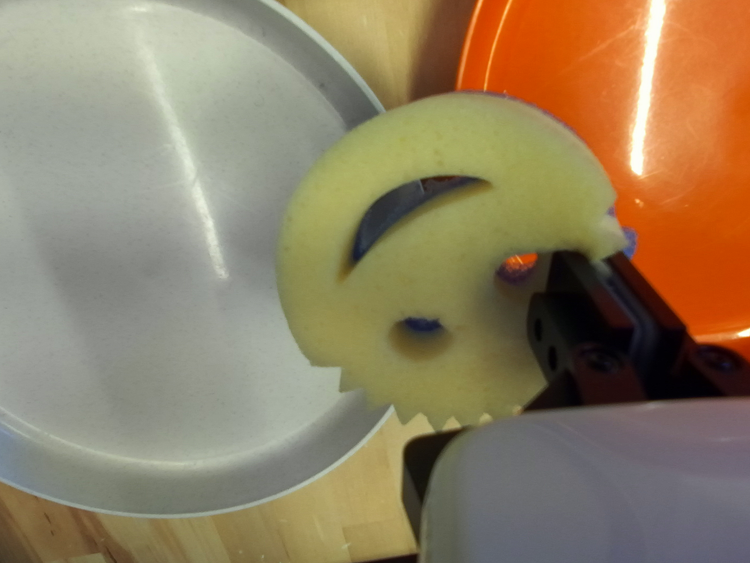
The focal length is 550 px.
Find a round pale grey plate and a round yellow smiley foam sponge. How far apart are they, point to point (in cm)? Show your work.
Round pale grey plate: at (94, 261), depth ≈ 24.0 cm
Round yellow smiley foam sponge: at (447, 261), depth ≈ 15.0 cm
Gap across the image ≈ 14.0 cm
Depth gap = 24.0 − 15.0 = 9.0 cm
Distance = √(gap across the image² + depth gap²) = √(14.0² + 9.0²) = 16.6 cm
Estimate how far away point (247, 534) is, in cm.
31.8
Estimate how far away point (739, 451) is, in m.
0.07
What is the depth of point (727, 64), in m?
0.21
